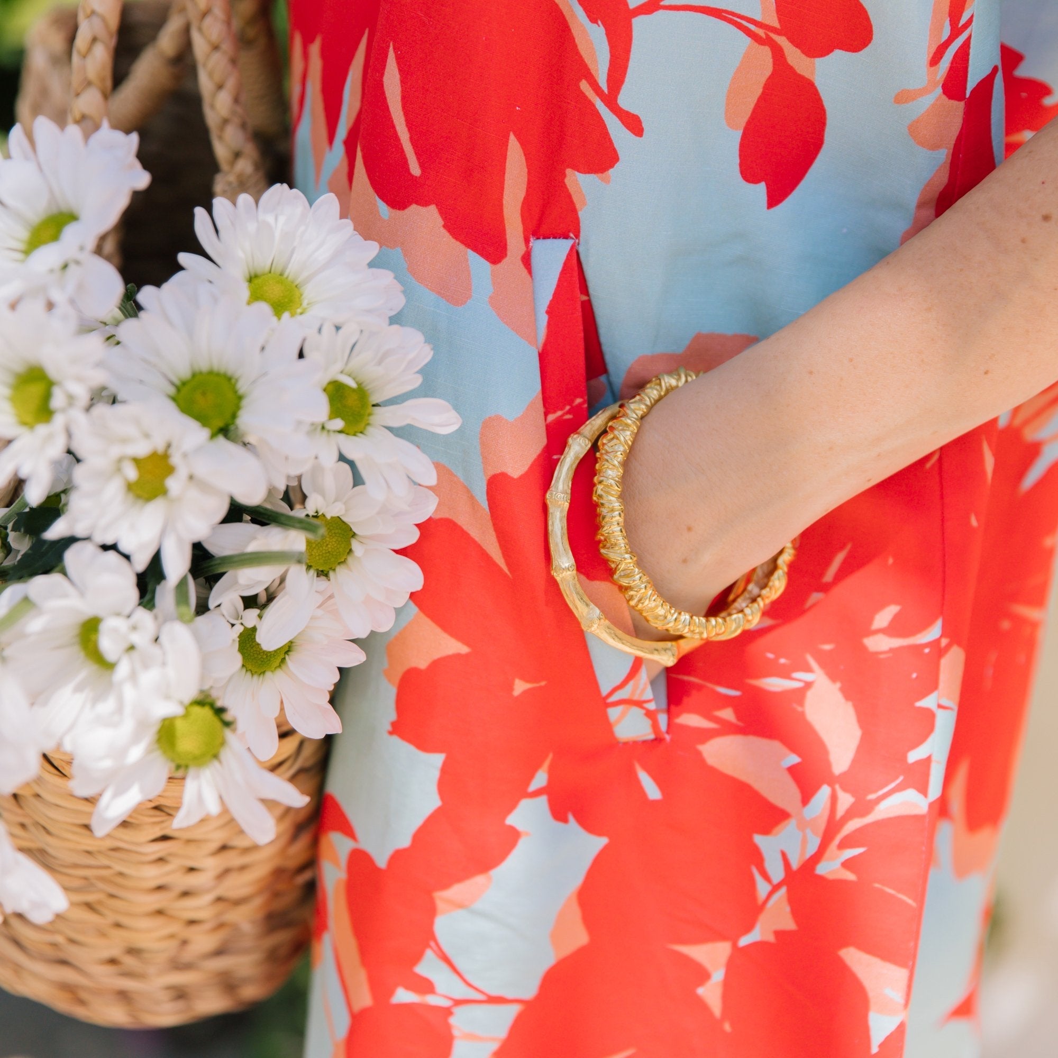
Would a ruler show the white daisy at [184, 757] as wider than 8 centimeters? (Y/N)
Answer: N
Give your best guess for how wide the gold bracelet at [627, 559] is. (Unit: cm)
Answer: around 7.0 centimeters
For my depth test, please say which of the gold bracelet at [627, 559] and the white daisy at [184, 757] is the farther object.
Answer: the gold bracelet
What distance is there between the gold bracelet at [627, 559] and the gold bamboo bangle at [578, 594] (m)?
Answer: around 0.017 meters
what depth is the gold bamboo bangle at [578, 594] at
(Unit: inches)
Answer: around 14.0 inches
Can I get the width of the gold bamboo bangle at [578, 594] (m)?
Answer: around 0.064 meters
